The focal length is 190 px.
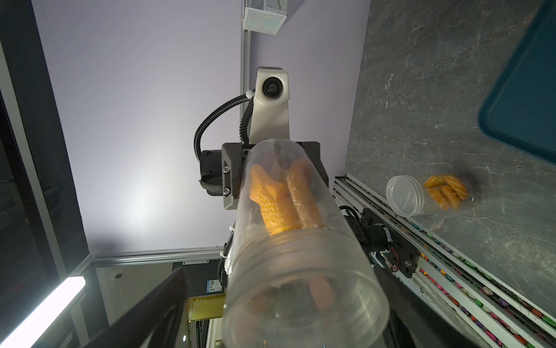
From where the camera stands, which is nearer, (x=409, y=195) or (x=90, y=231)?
(x=409, y=195)

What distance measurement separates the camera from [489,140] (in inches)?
12.10

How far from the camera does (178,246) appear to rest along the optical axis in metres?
0.74

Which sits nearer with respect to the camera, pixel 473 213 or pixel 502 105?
pixel 502 105

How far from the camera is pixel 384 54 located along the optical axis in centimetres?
53.5

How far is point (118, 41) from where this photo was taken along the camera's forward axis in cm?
54.8

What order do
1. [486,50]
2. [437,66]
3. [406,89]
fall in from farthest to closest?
[406,89] > [437,66] > [486,50]

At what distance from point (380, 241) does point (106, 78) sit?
867mm

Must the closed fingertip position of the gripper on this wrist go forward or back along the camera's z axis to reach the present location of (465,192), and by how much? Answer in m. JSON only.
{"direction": "forward", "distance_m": 0.221}

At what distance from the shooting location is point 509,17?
0.932 feet

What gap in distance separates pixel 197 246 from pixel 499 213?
826 mm

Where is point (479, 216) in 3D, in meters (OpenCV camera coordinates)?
(0.329, 0.073, 0.320)

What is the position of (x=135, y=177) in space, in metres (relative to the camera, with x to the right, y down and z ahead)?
(-0.481, 0.024, 0.649)

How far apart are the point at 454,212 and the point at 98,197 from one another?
96.7 centimetres

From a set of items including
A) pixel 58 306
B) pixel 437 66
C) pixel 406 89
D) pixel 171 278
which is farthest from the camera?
pixel 58 306

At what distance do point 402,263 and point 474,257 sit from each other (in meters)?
0.16

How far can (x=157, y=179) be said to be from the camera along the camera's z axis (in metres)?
0.66

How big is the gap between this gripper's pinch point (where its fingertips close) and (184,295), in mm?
48

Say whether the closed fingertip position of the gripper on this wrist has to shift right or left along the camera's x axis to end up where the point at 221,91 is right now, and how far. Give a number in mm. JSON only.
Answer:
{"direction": "left", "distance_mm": 189}

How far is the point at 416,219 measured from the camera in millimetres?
433

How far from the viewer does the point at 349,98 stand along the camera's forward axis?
0.69 meters

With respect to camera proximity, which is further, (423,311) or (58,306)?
(58,306)

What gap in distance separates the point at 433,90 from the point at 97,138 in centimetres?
90.2

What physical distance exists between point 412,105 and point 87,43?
0.86 meters

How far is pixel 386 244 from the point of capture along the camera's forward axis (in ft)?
1.63

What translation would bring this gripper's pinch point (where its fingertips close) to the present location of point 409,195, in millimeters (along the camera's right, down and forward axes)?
(205, -12, 214)

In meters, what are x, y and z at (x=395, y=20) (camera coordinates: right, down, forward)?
(0.297, -0.356, 0.498)
